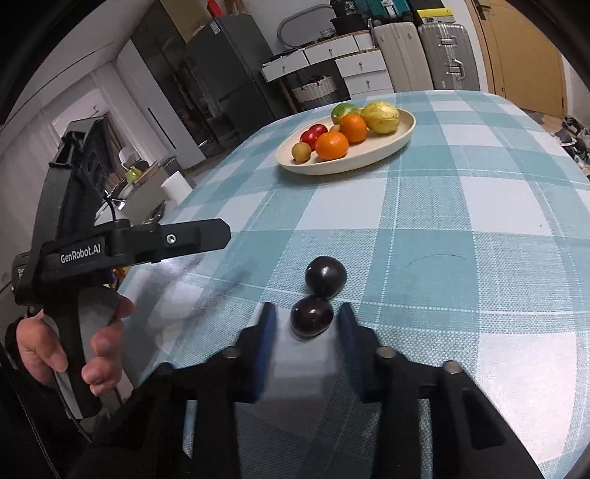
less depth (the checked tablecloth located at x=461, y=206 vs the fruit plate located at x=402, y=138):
The checked tablecloth.
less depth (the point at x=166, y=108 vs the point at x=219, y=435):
The point at x=219, y=435.
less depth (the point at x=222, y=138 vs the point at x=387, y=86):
The point at x=387, y=86.
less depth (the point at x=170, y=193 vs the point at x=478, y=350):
The point at x=478, y=350.
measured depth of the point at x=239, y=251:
22.2cm.
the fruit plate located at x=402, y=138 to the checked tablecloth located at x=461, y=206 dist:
10.5cm.
